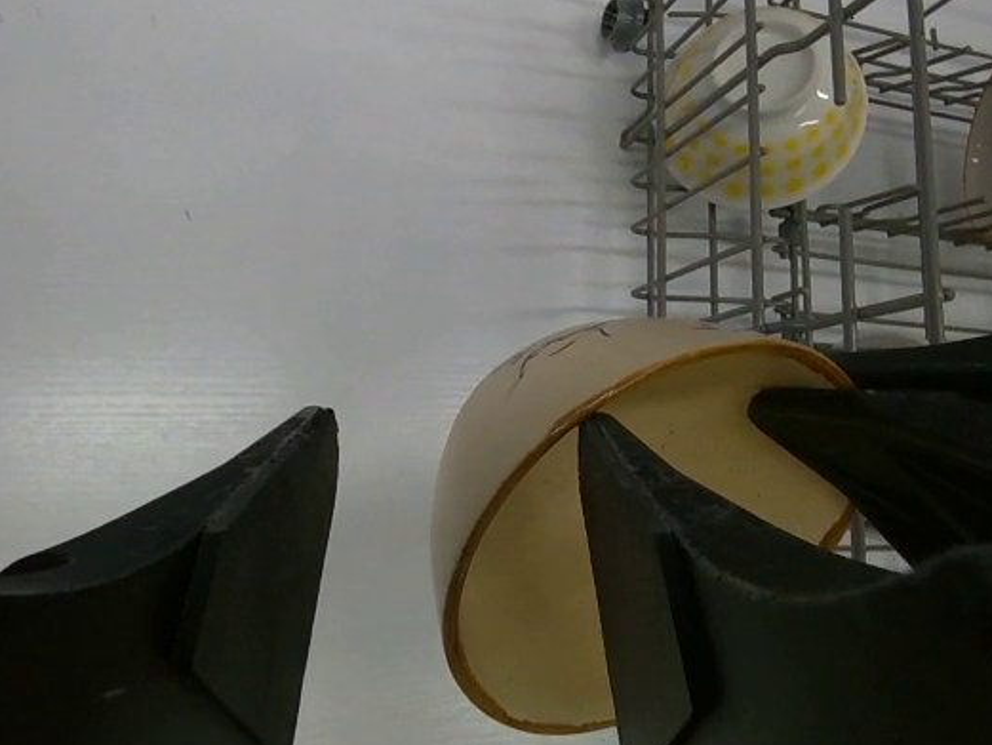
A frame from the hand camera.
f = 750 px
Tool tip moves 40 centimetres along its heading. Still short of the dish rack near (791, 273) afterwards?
No.
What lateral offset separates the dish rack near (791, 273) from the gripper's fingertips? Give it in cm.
right: 20.7
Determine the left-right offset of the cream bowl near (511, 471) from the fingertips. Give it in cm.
right: 1.0
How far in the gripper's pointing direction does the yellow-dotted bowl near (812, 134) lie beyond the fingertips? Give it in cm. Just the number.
25.5
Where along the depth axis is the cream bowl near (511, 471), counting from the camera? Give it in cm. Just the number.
13.9
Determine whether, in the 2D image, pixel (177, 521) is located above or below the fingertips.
Below.
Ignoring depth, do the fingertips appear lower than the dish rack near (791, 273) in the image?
Yes.
